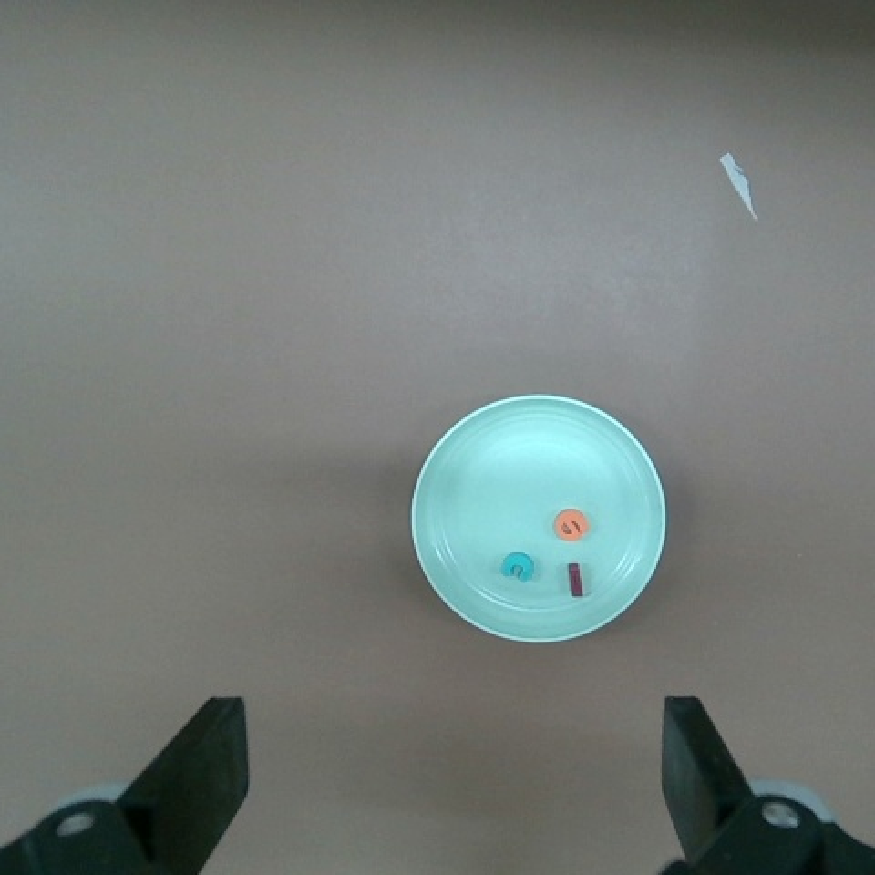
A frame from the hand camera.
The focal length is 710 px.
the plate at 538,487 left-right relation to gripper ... right
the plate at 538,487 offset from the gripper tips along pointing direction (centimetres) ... 40.1
